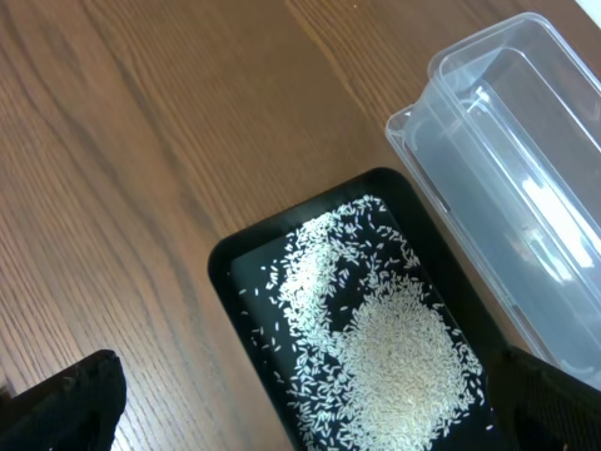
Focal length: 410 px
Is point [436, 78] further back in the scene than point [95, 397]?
yes
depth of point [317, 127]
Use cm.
40.6 cm
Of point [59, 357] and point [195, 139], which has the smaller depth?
point [59, 357]
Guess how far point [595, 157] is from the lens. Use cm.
36.8 cm
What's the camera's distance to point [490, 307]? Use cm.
37.5 cm
